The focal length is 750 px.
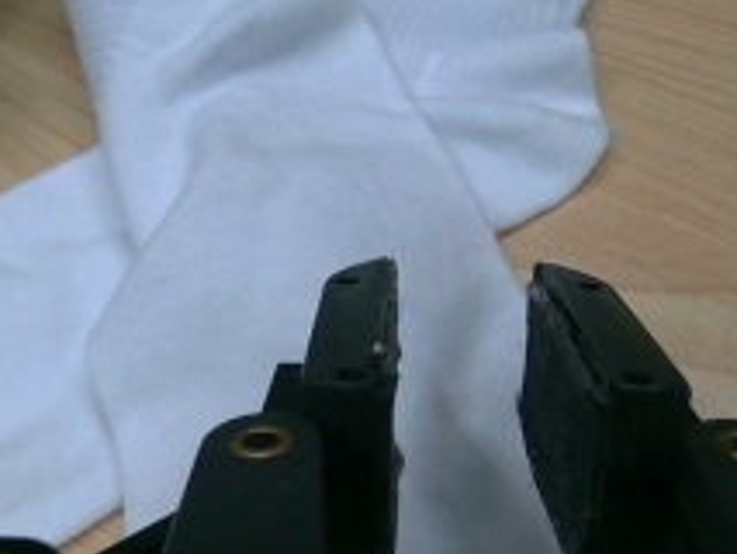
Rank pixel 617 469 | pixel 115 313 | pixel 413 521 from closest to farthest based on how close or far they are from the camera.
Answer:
pixel 617 469 → pixel 413 521 → pixel 115 313

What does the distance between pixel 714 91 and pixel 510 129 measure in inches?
1.88

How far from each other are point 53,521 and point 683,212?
13.2cm

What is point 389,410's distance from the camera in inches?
2.99

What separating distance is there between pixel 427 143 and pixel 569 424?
10.0cm

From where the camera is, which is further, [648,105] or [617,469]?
[648,105]

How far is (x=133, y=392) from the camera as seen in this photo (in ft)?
0.470

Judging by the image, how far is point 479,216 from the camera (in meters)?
0.155

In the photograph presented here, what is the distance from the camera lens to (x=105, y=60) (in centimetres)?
18.7

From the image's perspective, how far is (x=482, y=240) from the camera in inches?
5.96

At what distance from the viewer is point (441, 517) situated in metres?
0.122

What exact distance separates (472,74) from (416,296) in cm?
5.9

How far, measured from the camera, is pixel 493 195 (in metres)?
0.158

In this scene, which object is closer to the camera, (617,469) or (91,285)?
(617,469)

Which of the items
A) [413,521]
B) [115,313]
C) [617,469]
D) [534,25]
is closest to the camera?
[617,469]

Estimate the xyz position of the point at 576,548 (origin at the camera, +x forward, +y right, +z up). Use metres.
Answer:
(0.076, 0.021, -0.028)

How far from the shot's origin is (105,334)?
15.2 centimetres

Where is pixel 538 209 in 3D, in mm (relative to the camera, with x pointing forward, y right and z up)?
(155, 35, 14)

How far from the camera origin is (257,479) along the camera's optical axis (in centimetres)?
6.4

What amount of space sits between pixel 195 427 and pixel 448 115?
0.287 feet

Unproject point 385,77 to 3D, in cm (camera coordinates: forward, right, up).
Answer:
(18.1, 0.4, 4.7)

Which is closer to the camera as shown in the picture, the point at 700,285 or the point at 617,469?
the point at 617,469

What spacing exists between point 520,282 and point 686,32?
0.084 meters
